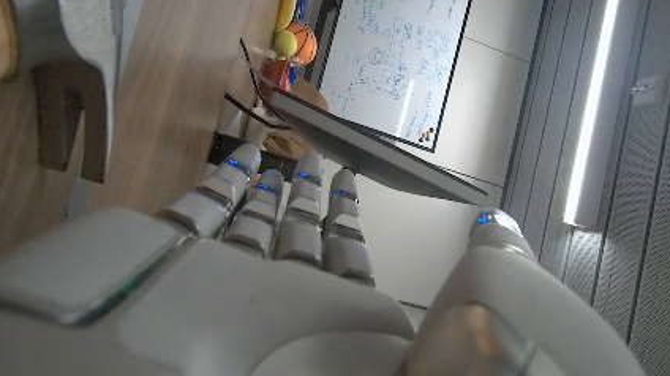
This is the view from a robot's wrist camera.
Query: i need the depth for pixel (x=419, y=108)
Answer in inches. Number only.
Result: 81.6
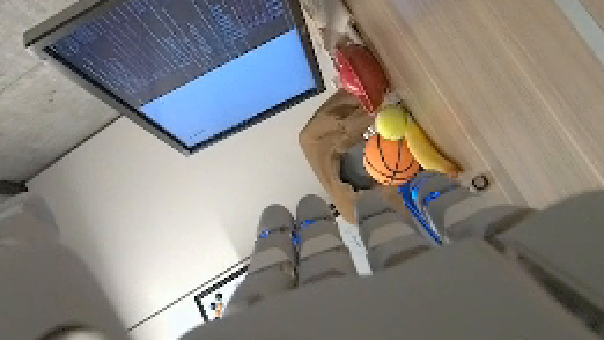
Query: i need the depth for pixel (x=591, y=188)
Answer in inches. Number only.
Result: 16.0
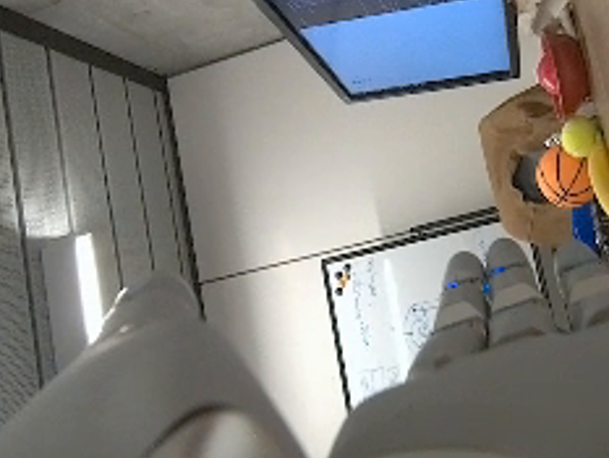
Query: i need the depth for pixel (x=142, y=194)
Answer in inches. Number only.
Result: 94.6
